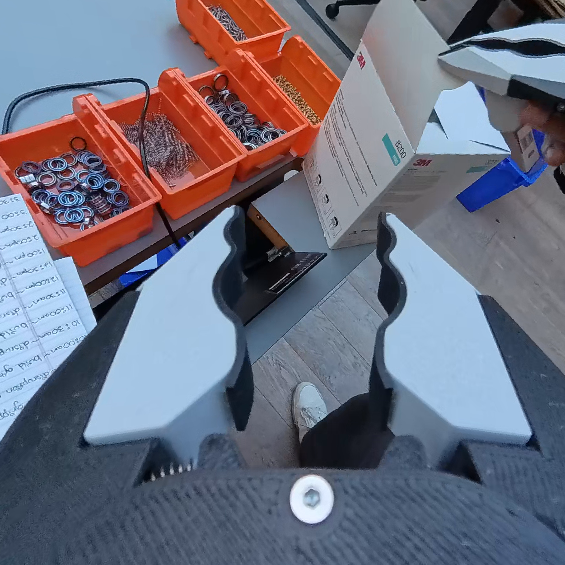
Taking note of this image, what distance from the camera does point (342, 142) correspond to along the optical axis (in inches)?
16.06

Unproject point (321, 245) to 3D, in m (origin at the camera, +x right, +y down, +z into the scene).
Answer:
(0.057, -0.055, 0.489)

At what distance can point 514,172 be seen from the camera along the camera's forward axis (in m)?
1.33

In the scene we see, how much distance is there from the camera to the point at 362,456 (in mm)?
606

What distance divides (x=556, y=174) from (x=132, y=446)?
1.163 feet

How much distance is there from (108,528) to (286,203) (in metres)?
0.47

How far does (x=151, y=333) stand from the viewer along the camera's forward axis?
8.6 centimetres

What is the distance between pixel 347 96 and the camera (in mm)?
380

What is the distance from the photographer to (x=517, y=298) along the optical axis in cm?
153.2

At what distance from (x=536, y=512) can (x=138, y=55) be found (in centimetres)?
63.4

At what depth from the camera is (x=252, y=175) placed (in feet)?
1.60

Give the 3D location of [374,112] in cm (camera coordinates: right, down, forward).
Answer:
(9.3, -17.2, 34.1)

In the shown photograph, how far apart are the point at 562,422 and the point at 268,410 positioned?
1.12 m

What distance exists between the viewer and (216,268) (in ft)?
0.34

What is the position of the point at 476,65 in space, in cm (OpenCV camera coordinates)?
(13.4, -15.1, 22.5)

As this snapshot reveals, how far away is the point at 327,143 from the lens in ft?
1.45
